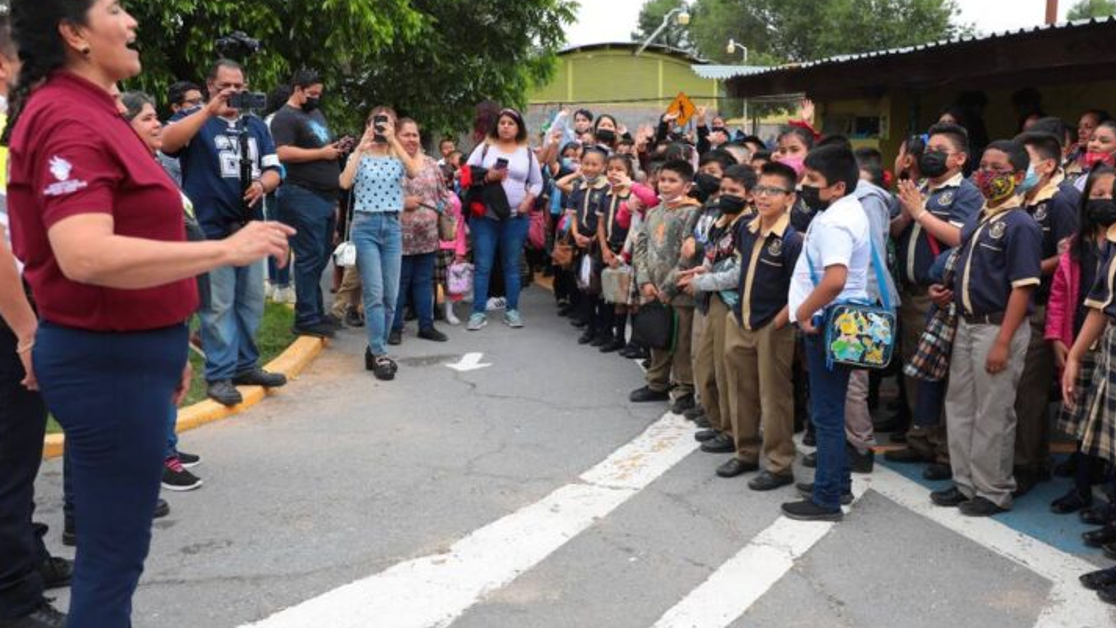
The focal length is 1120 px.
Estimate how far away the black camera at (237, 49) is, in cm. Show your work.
Edge pixels: (214, 46), (261, 46)
Actual size ≈ 29.6 cm
Apparent size = 261 - 214 = 47 px
Depth = focal length × actual size / apparent size = 1120 × 29.6 / 47 = 705.4 cm
